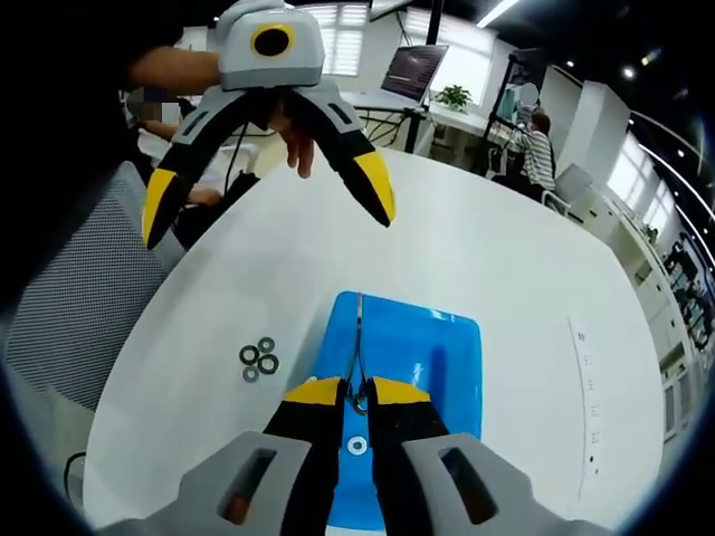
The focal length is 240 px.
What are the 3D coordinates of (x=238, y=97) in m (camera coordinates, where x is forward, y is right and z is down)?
(0.118, -0.086, -0.126)

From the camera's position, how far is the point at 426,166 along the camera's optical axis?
0.533 m

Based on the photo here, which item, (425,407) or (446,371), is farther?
(446,371)

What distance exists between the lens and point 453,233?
13.84 inches

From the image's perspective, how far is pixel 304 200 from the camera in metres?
0.359

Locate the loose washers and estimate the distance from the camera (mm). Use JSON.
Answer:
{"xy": [259, 357], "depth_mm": 189}

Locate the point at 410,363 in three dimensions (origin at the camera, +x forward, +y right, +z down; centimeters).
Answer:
(20.4, 4.8, 8.3)

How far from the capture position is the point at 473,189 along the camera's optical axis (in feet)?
1.617

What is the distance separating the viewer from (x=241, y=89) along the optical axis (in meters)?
0.119

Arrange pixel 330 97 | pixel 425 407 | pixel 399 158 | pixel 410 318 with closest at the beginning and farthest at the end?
pixel 425 407 < pixel 330 97 < pixel 410 318 < pixel 399 158

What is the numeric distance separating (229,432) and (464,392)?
0.630 feet

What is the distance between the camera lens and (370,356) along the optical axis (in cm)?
20.5

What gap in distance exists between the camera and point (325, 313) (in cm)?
23.1

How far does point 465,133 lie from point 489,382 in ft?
8.976

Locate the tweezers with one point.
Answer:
(358,347)

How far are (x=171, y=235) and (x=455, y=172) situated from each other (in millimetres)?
628

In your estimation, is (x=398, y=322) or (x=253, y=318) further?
(x=253, y=318)

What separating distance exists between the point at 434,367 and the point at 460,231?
0.798 feet

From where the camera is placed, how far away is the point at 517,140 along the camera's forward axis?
1.464m
